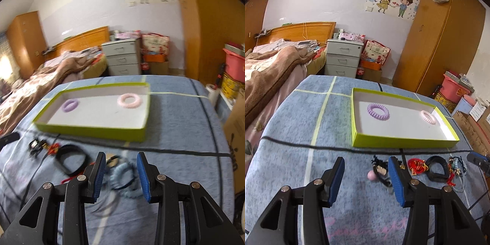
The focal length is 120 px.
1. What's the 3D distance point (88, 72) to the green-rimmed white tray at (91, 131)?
103.7 cm.
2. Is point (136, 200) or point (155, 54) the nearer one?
Point (136, 200).
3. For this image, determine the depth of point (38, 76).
120.4 cm.
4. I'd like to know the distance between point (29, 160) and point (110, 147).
19.2 cm.
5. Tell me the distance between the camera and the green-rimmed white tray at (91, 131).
18.9 cm.
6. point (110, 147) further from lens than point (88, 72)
Nope.
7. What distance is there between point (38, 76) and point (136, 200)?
176.4 cm.
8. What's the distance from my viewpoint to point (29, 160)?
18.7 cm.
